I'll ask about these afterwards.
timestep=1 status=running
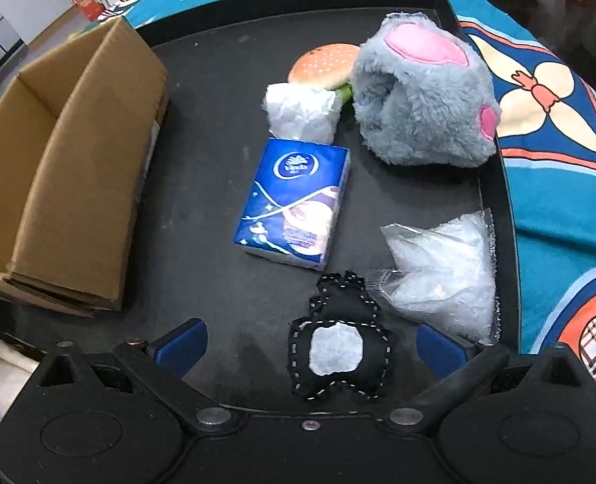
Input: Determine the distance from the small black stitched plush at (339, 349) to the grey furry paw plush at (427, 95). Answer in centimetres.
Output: The distance is about 12.5 centimeters.
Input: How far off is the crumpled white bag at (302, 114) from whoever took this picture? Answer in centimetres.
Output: 17.7 centimeters from the camera.
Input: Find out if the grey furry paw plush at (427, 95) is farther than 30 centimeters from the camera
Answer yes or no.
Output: No
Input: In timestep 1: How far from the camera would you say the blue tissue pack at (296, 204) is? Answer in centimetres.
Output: It's 17.4 centimeters away.
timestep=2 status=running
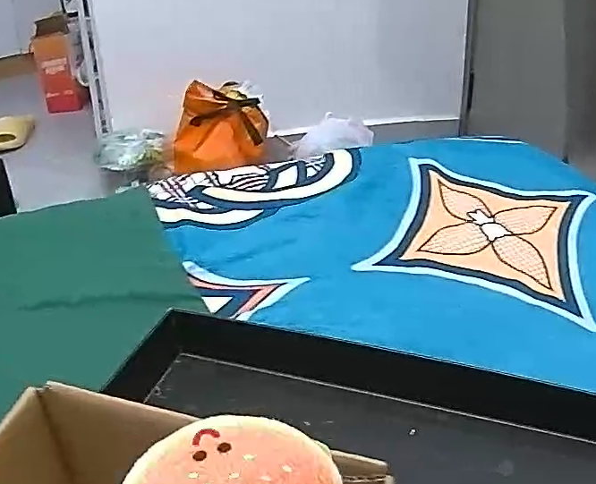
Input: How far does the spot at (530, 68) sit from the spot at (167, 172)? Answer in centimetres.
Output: About 83.7 centimeters apart.
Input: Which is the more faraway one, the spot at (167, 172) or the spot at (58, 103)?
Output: The spot at (58, 103), it's more distant.
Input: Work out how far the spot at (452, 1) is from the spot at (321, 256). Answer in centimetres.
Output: ~128.6 centimeters
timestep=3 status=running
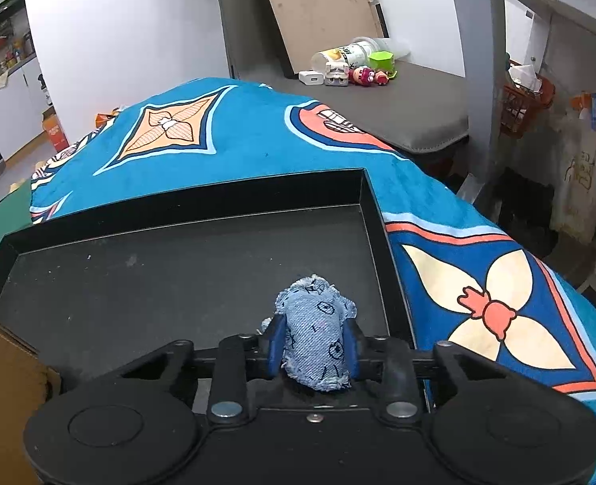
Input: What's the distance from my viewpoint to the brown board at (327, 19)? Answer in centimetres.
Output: It's roughly 53.3 centimeters from the lens.
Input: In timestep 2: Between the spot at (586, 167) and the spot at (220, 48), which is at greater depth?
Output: That's the spot at (220, 48).
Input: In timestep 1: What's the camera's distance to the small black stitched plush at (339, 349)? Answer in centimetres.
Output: Depth: 14.7 centimeters.
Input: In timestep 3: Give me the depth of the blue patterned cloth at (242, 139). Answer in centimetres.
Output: 31.2 centimeters, roughly.
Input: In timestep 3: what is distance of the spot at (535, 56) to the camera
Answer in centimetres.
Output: That's 34.5 centimeters.
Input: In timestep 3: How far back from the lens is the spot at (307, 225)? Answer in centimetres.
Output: Roughly 21.3 centimeters.
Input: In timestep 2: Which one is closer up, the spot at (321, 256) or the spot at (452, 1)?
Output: The spot at (321, 256) is closer.
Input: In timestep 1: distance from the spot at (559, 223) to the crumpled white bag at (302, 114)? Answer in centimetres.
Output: Estimated: 17.3 centimeters.
